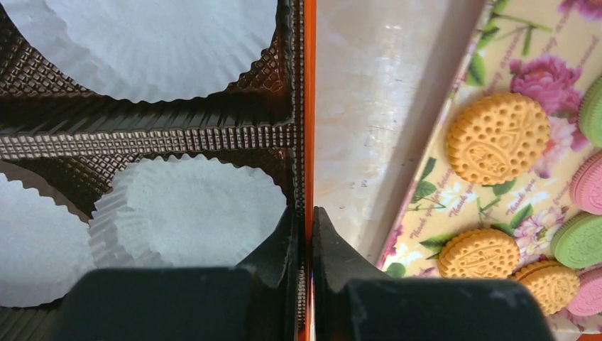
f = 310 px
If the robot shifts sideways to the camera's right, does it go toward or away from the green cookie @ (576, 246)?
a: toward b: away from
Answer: a
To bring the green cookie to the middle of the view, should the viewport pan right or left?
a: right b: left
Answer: a
